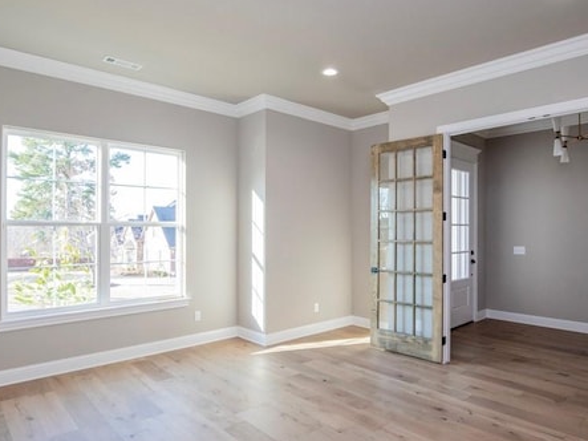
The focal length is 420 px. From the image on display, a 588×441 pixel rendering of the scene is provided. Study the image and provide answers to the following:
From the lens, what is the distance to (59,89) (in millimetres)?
4129

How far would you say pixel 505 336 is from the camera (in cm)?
535

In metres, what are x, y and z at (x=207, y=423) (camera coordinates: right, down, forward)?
(-0.62, 1.46, 3.02)

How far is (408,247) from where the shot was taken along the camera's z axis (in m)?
4.64

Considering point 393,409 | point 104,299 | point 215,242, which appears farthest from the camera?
point 215,242

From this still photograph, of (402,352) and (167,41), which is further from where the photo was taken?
(402,352)

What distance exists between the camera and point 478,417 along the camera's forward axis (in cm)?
305

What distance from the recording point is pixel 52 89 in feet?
13.4

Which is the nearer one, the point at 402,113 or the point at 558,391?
the point at 558,391

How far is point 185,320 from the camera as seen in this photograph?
4.98 m

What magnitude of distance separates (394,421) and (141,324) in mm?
2923

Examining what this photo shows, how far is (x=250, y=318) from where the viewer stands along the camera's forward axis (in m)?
5.26

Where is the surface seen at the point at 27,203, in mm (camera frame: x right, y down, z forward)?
(-2496, -153, 3998)

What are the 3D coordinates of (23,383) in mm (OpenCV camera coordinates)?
(-2427, 1462, 3804)

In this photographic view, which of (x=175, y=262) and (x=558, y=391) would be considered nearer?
(x=558, y=391)

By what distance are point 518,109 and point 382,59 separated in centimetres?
131

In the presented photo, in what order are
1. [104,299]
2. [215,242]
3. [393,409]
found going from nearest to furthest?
[393,409]
[104,299]
[215,242]

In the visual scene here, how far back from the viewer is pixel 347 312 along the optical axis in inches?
241

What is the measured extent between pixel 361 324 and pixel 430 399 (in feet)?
8.63

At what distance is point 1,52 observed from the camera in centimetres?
377

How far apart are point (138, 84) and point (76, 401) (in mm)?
3144

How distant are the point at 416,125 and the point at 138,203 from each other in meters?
3.19

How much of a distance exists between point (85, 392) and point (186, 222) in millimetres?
2085
